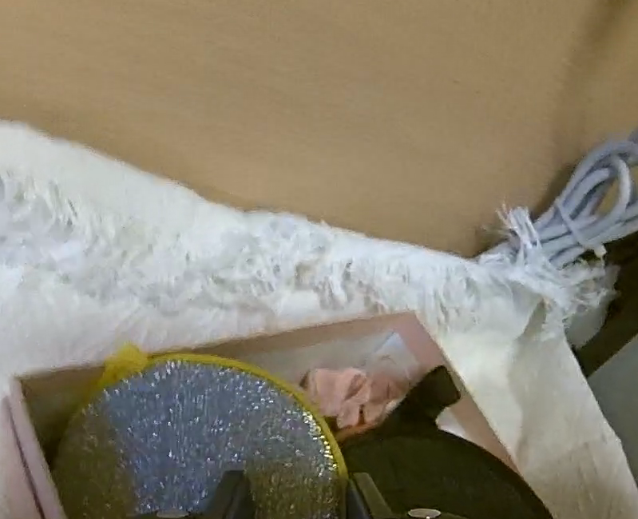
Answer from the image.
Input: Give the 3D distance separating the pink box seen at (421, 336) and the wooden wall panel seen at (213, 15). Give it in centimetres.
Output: About 16.9 cm.
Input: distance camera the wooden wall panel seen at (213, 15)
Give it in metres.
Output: About 0.214 m.
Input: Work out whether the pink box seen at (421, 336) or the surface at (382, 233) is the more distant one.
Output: The surface at (382, 233).
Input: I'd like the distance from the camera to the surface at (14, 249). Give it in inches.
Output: About 7.5 in.
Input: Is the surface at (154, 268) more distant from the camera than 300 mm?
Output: No.
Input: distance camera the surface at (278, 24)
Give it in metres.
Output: About 0.222 m.
